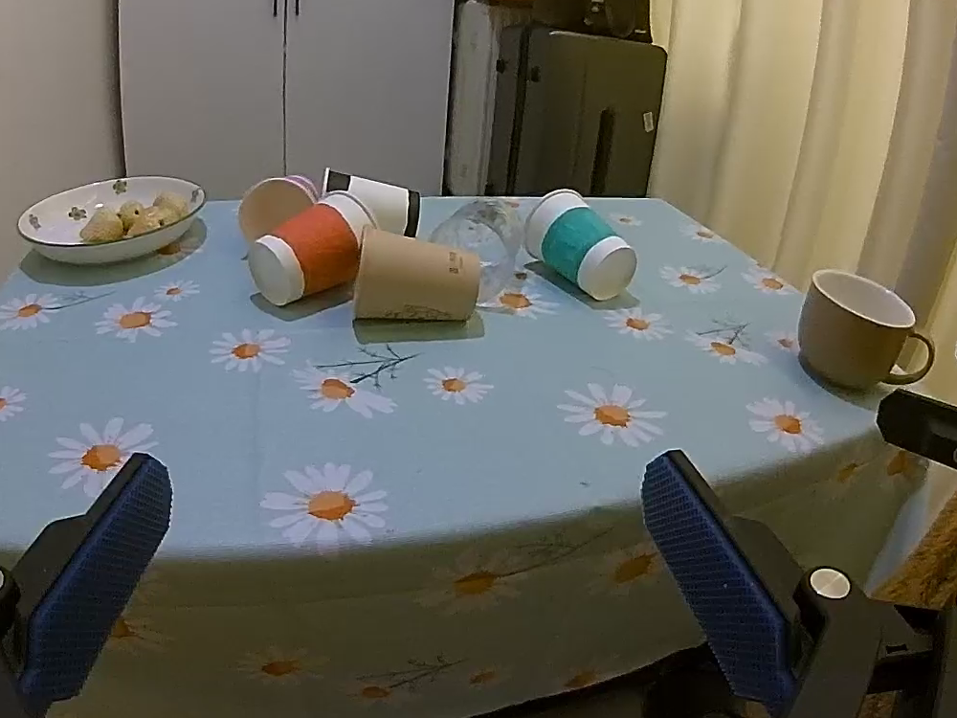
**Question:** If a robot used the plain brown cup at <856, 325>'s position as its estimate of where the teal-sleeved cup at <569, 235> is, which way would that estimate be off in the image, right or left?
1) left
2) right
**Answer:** 2

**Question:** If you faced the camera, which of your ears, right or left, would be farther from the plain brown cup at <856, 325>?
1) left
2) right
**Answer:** 2

